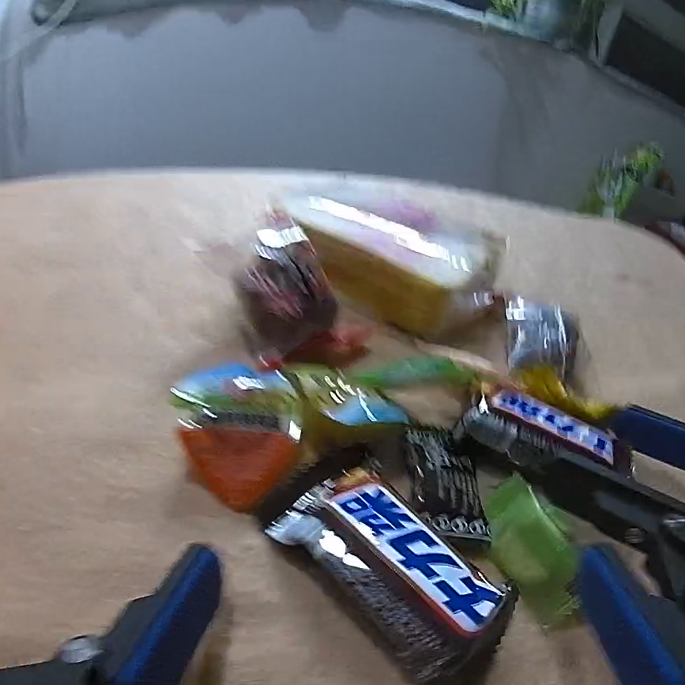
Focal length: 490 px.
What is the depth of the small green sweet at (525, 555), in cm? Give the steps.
Actual span ≈ 2.6 cm
Edge pixels: (503, 573), (568, 524)
Span in the image = sqrt((568 - 503)^2 + (573 - 524)^2) = 81 px
Depth = focal length * actual span / span in the image = 490 * 2.6 / 81 = 15.7 cm
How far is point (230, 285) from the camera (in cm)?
22.4
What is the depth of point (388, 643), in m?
0.125
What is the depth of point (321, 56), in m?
0.585
